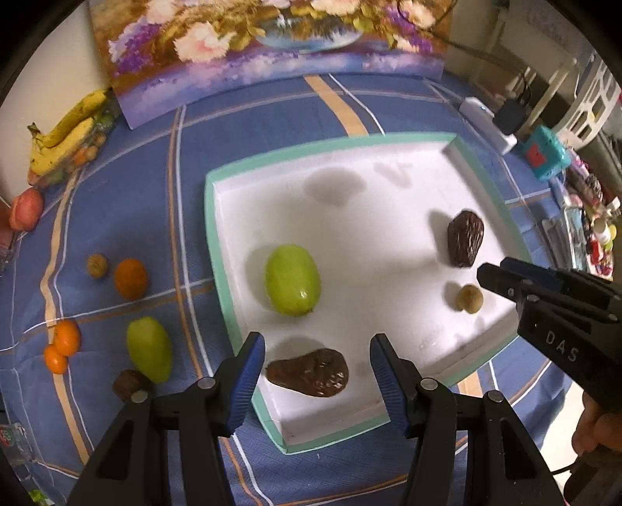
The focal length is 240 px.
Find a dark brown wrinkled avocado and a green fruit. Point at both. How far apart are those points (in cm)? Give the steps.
Dark brown wrinkled avocado: at (318, 373), depth ~ 14.6 cm
Green fruit: at (292, 276), depth ~ 15.2 cm
Gap in the image plane ~ 6.5 cm
Depth gap = 15.2 - 14.6 = 0.6 cm
Straight-line distance = sqrt(gap in the image plane**2 + depth gap**2) = sqrt(6.5**2 + 0.6**2) = 6.5 cm
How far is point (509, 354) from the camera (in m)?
0.177
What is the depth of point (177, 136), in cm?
23.4
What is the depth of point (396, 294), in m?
0.190
